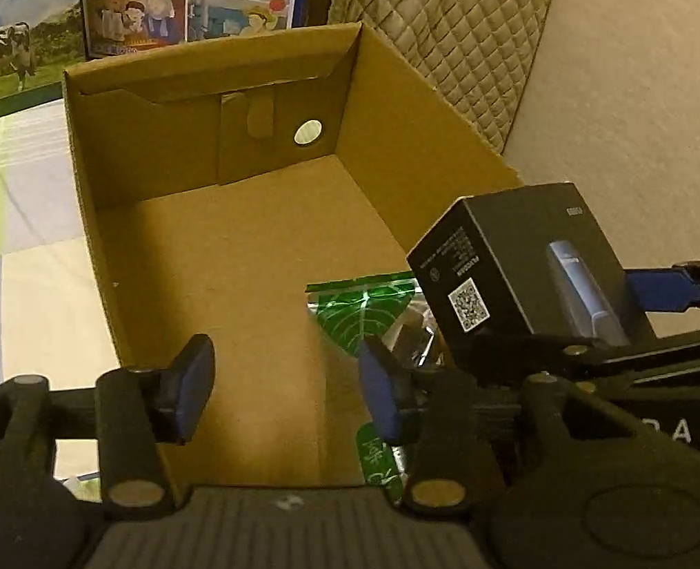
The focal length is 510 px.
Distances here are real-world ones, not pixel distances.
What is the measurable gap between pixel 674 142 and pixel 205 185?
2.050 feet

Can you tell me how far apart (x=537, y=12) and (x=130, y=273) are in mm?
697

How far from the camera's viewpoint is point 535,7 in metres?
0.666

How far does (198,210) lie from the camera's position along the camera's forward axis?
0.372m

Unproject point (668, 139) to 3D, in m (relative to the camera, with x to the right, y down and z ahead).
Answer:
(0.459, -0.186, 0.609)

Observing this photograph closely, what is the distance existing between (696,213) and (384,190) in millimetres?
515

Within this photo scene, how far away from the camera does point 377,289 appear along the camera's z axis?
1.063ft

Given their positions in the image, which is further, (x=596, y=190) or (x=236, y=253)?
(x=596, y=190)

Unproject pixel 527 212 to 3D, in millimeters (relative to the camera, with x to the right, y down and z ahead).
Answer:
(70, -27, 193)

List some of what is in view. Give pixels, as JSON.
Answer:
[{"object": "open cardboard box", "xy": [97, 169]}]

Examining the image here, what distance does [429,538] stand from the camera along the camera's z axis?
0.057 meters

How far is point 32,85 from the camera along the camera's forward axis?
15.00 inches

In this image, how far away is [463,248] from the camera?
0.607 feet

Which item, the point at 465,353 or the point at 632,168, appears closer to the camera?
the point at 465,353

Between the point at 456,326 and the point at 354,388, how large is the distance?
0.104m

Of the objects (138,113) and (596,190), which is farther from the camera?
(596,190)

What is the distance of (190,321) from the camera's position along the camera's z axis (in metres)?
0.321

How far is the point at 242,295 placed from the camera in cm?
34.1
